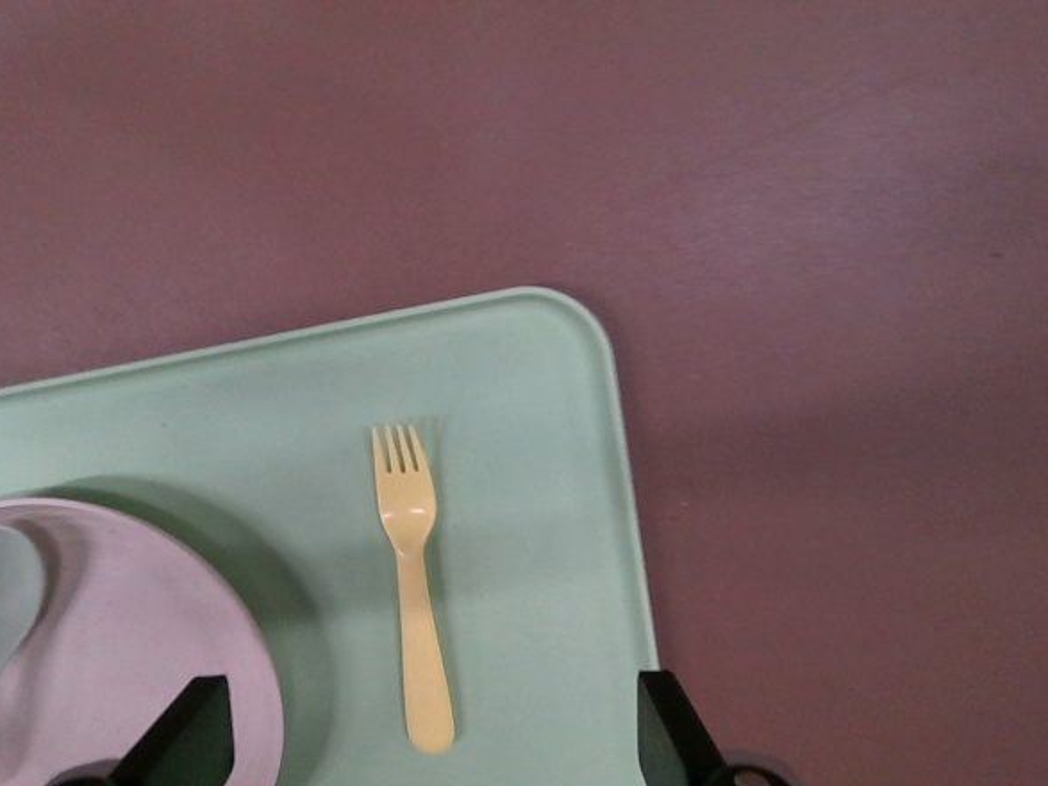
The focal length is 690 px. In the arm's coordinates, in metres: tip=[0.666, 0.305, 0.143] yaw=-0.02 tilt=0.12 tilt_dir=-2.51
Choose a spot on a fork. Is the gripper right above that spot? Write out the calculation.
Fork: at (413, 588)
Going straight down, the gripper lands at: (483, 507)
Error right in the picture: about -0.032 m
Error up in the picture: about -0.038 m
Picture right, in the arm's axes = (cos(yaw), sin(yaw)) = (cos(-0.02), sin(-0.02)) = (1.000, -0.020)
Picture up, in the arm's axes = (-sin(yaw), cos(yaw)) = (0.020, 1.000)
Move = error right * picture right + error up * picture up = -0.032 * (1.000, -0.020) + (-0.038) * (0.020, 1.000) = (-0.033, -0.037) m
New position = tip + move = (0.666, 0.305) + (-0.033, -0.037) = (0.633, 0.268) m
Distance to move = sqrt((-0.033)^2 + (-0.037)^2) = 0.050 m
Lined up (within 0.02 m)? 0.050 >= 0.02, so no
